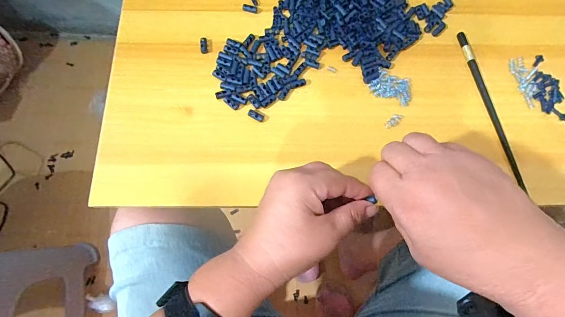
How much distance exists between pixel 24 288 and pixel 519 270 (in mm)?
723

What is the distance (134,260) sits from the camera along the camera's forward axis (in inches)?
13.11

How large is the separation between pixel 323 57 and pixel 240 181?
0.581ft

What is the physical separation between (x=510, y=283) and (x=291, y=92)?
26.3 cm

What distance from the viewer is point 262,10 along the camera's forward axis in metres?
0.388

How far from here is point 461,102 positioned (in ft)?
1.196

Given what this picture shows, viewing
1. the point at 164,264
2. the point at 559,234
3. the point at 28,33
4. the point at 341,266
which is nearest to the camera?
the point at 559,234

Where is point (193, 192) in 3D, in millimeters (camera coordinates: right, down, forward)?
(-94, 35, 330)

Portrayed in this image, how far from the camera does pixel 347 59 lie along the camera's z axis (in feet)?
1.225

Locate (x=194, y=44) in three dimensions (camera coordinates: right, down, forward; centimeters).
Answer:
(-10.5, -13.5, 37.2)

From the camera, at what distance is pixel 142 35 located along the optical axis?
0.373m

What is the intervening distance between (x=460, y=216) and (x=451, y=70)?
0.838 feet

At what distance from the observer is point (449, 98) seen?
365mm

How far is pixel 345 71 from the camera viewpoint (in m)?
0.371

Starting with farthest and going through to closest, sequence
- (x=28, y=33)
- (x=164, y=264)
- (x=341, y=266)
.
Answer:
1. (x=28, y=33)
2. (x=341, y=266)
3. (x=164, y=264)

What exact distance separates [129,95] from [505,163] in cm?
42.2

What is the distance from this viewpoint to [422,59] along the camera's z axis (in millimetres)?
378

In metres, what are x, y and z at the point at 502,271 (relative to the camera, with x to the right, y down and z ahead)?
(0.124, 0.064, 0.176)

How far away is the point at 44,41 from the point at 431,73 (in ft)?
3.368

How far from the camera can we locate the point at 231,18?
38.2 centimetres

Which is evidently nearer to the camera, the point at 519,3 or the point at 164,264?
the point at 164,264

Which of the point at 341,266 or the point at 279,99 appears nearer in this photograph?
the point at 279,99

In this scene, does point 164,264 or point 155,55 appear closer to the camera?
point 164,264
